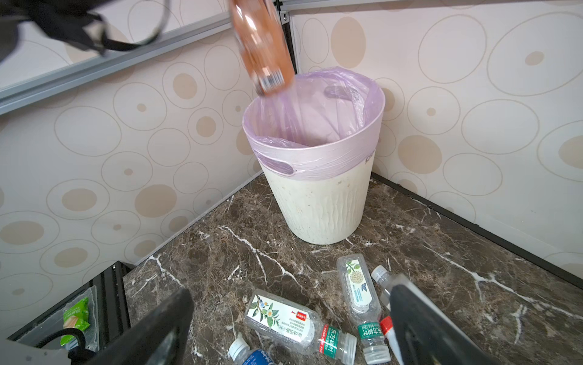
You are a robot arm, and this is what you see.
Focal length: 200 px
Q: In the gripper's frame, what is the left/right and up/down move toward the flower-labelled bottle at (282, 320)?
A: left: 0.013 meters, down: 0.287 meters
Q: find the forward offset of the flower-labelled bottle at (282, 320) from the fingertips along the gripper's pointing direction
A: 0.161 meters
